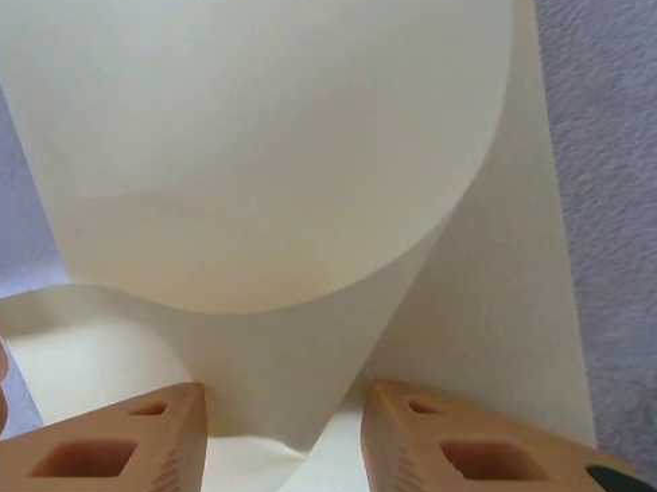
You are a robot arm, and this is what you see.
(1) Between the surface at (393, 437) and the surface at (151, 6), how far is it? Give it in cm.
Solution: 7.9 centimetres
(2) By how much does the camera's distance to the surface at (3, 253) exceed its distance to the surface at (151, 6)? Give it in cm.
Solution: 4.0 centimetres
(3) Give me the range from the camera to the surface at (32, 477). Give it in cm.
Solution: 6.1 centimetres
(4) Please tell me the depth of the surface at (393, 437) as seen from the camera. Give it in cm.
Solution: 7.9 centimetres
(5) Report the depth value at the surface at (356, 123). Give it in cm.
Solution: 7.9 centimetres
